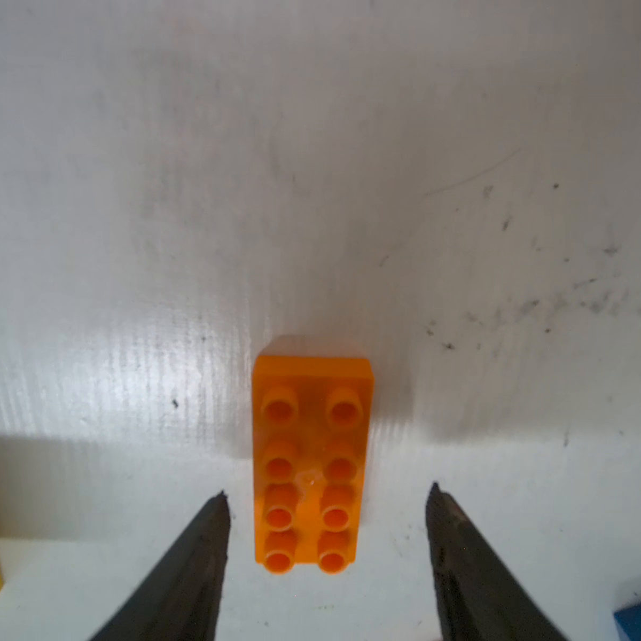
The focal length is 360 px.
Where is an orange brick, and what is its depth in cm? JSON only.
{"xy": [312, 395], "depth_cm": 9.1}
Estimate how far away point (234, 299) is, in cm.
9.7
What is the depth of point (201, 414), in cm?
10.8
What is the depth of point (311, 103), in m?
0.083
